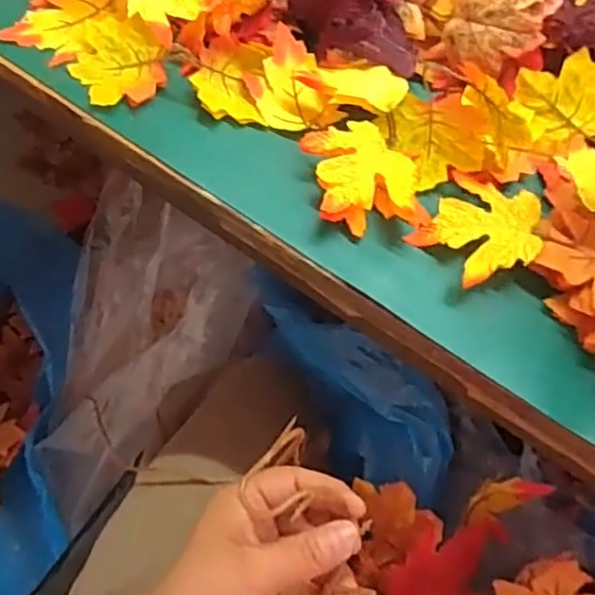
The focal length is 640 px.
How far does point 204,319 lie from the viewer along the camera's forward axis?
767 mm

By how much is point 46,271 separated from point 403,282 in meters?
0.652

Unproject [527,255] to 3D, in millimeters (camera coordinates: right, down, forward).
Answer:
(158, -35, 470)

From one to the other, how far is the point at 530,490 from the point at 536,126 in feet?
1.040

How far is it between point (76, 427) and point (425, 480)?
43.4 centimetres

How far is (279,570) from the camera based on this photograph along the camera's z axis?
34.8 cm

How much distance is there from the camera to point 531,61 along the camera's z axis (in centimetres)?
56.4

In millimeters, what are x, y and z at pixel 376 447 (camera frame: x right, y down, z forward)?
(66, 125, 622)

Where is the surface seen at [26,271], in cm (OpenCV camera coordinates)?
(-40.4, -4.2, 93.0)

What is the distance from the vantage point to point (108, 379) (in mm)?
797

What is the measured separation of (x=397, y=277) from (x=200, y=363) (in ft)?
1.140

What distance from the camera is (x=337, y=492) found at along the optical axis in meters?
0.376

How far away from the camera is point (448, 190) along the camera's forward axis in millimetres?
513

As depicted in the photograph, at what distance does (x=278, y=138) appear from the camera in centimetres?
52.2

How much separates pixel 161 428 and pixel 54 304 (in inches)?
15.06

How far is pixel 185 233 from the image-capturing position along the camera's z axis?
2.863 feet

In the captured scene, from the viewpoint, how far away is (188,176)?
498 millimetres

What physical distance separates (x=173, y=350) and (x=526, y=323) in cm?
41.5
